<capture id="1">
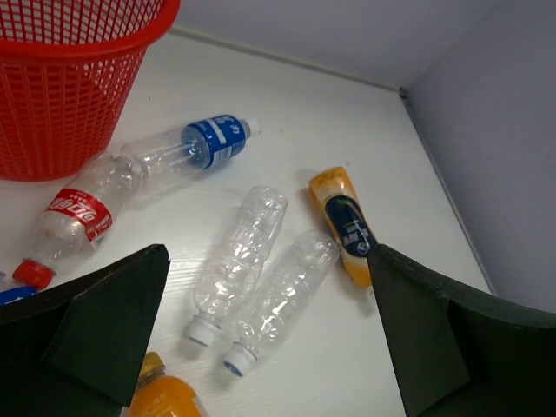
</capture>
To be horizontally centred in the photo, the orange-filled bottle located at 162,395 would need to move right.
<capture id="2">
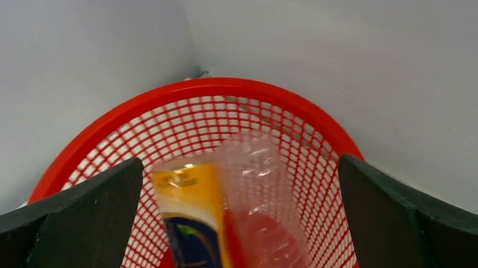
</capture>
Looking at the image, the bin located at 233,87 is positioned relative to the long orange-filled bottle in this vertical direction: up.
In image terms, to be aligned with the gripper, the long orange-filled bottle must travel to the right.
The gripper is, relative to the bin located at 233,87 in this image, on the right.
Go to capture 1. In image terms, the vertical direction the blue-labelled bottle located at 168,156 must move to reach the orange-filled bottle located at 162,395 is down.
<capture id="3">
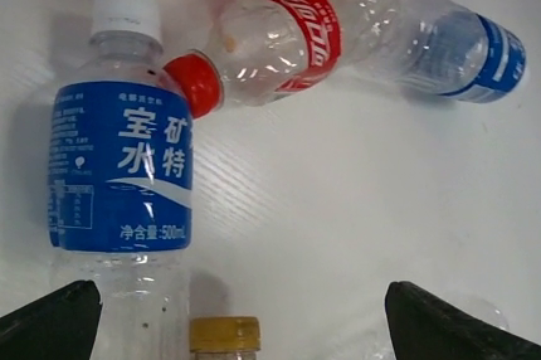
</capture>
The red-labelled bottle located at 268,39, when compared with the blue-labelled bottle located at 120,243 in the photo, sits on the right.
